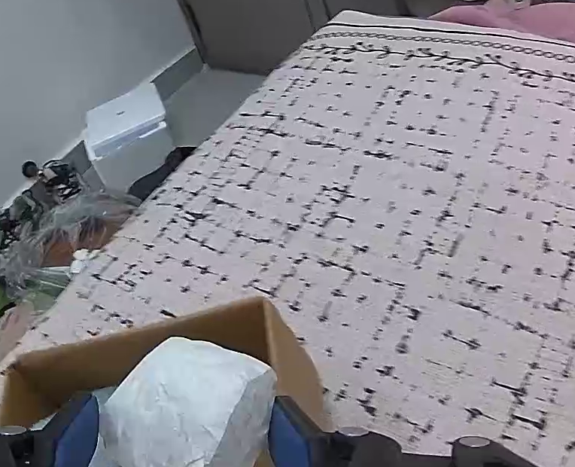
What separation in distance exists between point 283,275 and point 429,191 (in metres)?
0.13

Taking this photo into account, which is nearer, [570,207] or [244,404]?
[244,404]

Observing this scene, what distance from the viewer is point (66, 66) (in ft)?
4.33

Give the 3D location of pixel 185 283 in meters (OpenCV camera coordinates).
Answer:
(-0.074, 0.036, 0.405)

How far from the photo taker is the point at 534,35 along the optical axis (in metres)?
0.53

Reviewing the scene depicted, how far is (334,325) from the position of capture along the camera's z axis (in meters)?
0.35

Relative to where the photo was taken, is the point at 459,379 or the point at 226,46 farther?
the point at 226,46

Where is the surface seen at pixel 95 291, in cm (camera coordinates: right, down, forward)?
(-14.9, 4.5, 41.9)

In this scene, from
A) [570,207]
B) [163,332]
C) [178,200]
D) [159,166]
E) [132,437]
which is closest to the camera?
[132,437]

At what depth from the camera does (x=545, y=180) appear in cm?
38.7

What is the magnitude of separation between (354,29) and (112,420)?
0.56 m

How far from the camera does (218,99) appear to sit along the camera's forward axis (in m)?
1.52

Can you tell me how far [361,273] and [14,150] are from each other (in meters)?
1.17

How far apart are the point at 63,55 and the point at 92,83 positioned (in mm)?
122

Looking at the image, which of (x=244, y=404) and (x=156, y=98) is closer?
(x=244, y=404)

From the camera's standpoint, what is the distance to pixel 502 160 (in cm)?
41.0

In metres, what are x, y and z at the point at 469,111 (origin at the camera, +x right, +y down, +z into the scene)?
(0.157, -0.104, 0.456)

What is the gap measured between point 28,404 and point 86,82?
1268 mm

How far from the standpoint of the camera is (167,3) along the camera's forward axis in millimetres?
1516

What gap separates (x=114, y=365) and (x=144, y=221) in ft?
0.66

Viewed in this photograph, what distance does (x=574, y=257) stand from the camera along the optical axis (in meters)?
0.34

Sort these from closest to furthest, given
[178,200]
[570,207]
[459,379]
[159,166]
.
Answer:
[459,379], [570,207], [178,200], [159,166]

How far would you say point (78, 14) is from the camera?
130.3 cm
